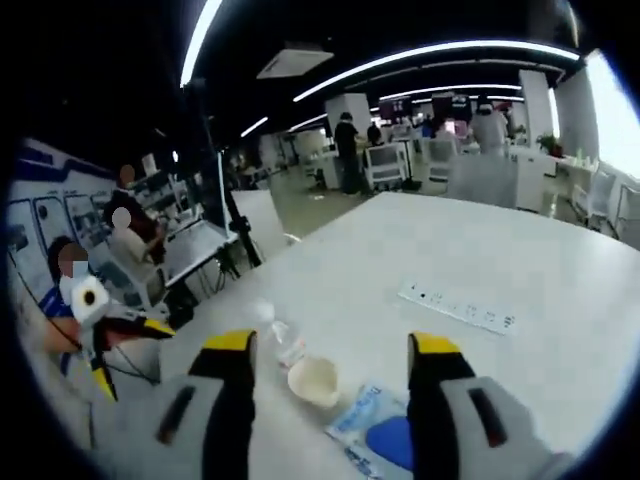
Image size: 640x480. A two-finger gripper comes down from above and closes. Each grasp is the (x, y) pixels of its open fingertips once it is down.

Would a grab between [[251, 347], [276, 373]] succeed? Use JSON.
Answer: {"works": false, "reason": "misses"}

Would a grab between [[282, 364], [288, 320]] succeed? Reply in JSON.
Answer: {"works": true}

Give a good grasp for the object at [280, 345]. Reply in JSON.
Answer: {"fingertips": [[290, 396], [338, 363]]}

